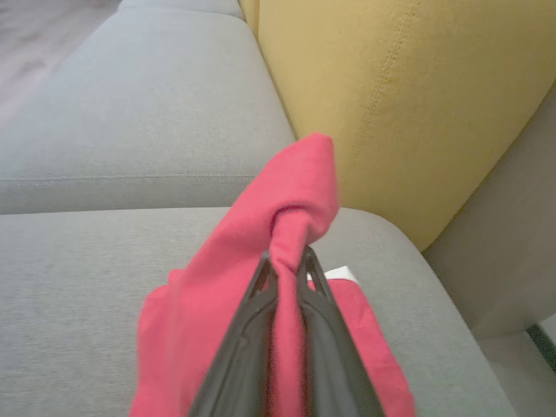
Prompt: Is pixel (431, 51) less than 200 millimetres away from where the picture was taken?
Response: no

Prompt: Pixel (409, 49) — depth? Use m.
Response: about 0.353 metres

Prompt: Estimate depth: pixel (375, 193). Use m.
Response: about 0.489 metres

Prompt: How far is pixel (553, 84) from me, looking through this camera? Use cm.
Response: about 39.8 centimetres

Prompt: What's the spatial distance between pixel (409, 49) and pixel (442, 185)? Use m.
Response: about 0.247 metres

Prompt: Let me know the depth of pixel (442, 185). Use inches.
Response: about 19.6 inches

